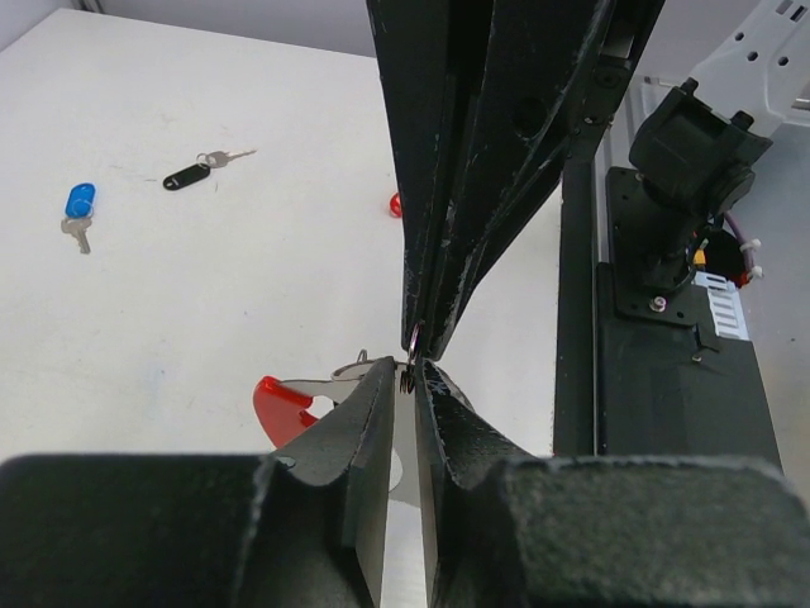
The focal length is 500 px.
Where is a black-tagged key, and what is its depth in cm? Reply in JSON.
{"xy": [198, 171], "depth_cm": 50.2}
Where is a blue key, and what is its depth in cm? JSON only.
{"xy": [82, 195], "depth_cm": 47.3}
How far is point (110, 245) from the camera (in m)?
0.446
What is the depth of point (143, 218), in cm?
46.6
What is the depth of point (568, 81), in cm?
10.2
